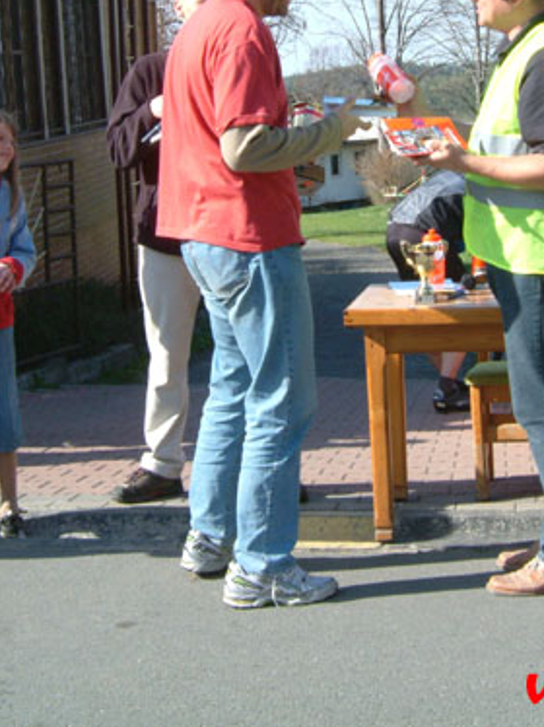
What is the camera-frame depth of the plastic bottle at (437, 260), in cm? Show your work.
Opposite edges: (431, 229), (441, 284)
True span across the line of sight ≈ 21.8 cm
Span in pixels = √((441 − 431)² + (284 − 229)²) = 56 px
Focal length ≈ 1270 px
Depth = focal length × true span / span in pixels = 1270 × 21.8 / 56 = 494.4 cm
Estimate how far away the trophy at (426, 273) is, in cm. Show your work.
Opposite edges: (422, 240), (435, 301)
True span across the line of sight ≈ 23.8 cm
Span in pixels = √((435 − 422)² + (301 − 240)²) = 62 px
Depth = focal length × true span / span in pixels = 1270 × 23.8 / 62 = 487.5 cm
